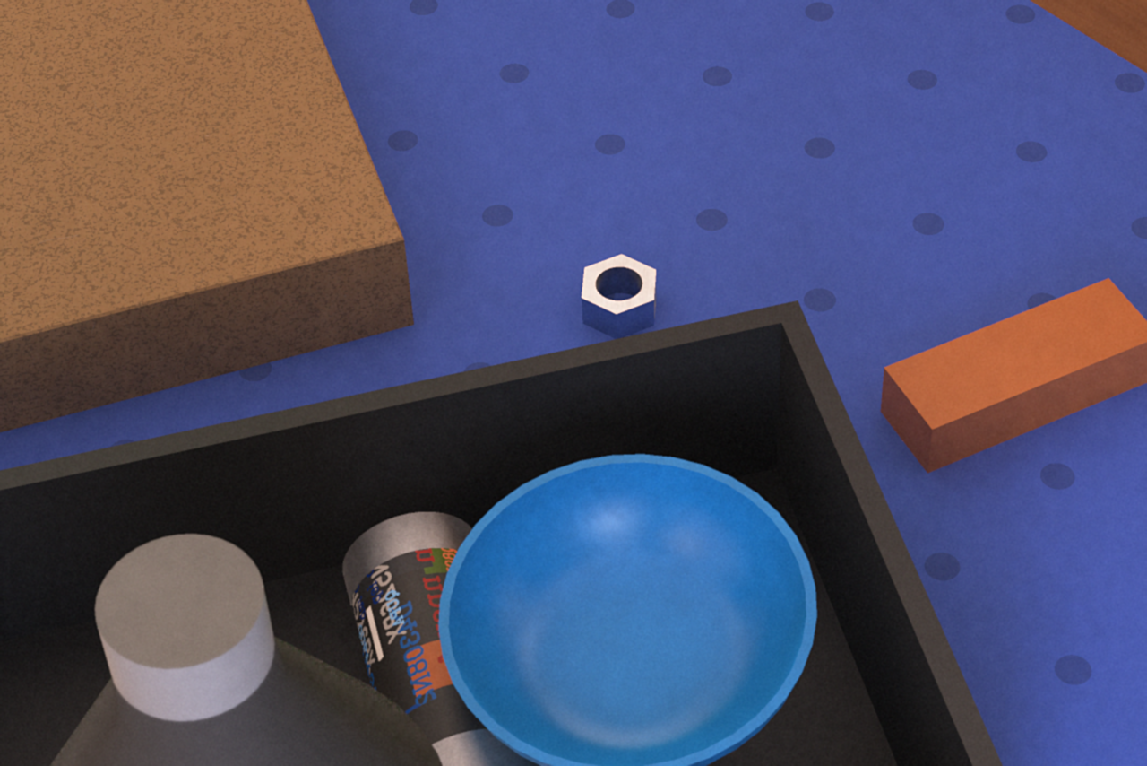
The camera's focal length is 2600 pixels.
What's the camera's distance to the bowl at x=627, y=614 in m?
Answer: 0.792 meters
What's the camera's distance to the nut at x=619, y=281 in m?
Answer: 0.935 meters
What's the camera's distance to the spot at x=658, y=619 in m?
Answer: 0.791 meters
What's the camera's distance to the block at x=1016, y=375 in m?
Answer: 0.876 meters
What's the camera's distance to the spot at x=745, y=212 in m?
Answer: 0.965 meters
